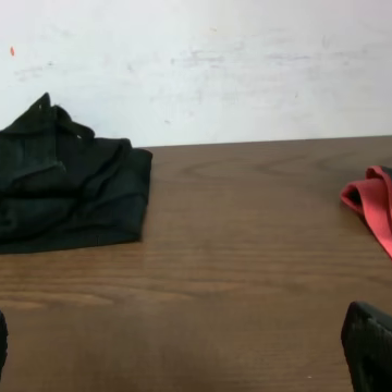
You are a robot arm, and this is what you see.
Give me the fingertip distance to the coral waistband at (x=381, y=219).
Looks like 0.382 m.
